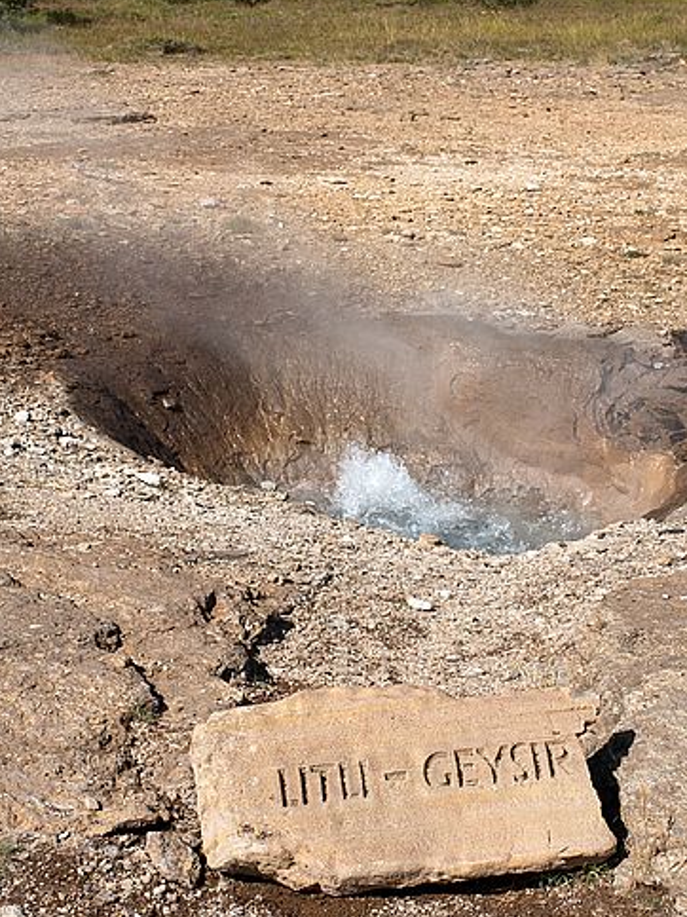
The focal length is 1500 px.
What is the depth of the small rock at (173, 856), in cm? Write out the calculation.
Endpoints: (150, 831), (197, 886)
Physical size ~ 18.5 cm
Apparent size = sqrt((197 - 150)**2 + (886 - 831)**2) = 72 px
Distance = focal length * physical size / apparent size = 1500 * 18.5 / 72 = 385.4 cm
